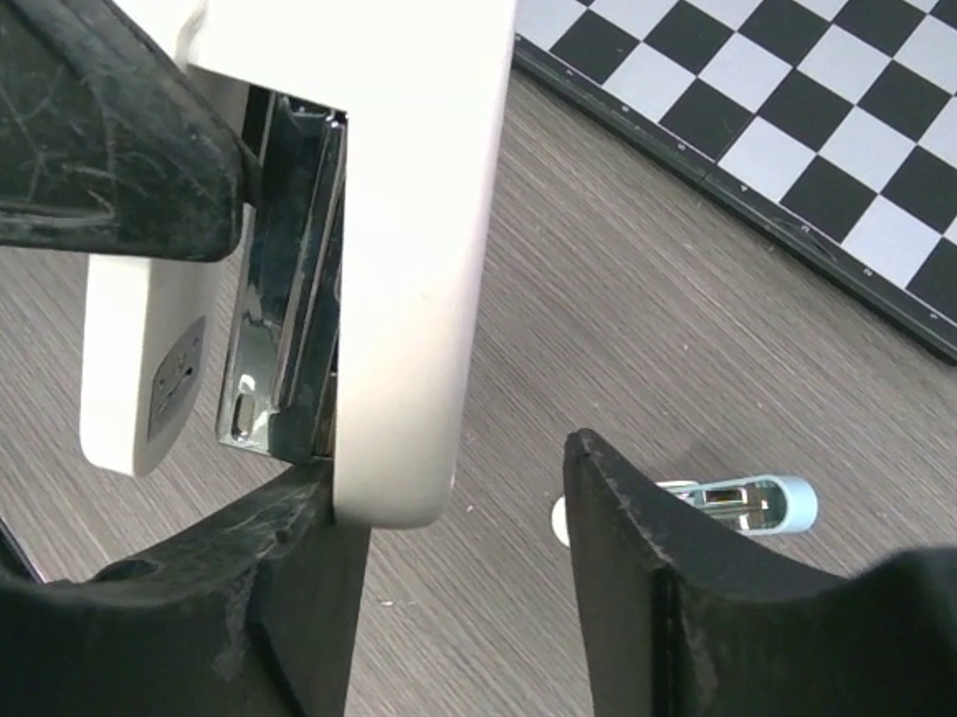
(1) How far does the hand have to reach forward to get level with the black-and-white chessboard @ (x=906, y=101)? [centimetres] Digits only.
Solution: 24.7
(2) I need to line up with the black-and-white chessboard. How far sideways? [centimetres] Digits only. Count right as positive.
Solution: +21.9
